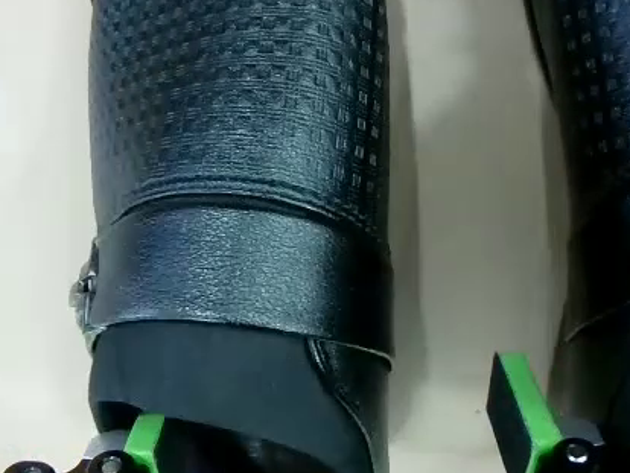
The depth of the spot at column 496, row 180 is 171 mm.
The direct distance between the spot at column 540, row 136 and the spot at column 496, row 180 works out to 20 mm.
Checking the spot at column 540, row 136 against the spot at column 349, row 297, the farther from the camera turns out to be the spot at column 540, row 136.
